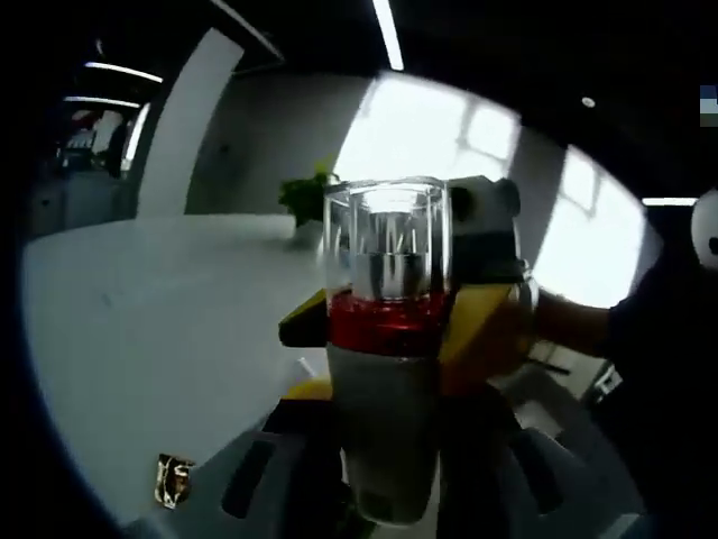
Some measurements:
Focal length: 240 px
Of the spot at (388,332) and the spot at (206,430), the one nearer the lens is the spot at (388,332).
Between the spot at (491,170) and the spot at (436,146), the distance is 62.2 centimetres.
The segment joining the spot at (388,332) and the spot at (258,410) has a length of 25.4 centimetres.
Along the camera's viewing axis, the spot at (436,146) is 212.7 centimetres out.
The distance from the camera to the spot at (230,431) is 17.5 centimetres.
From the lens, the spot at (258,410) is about 22.1 centimetres away.
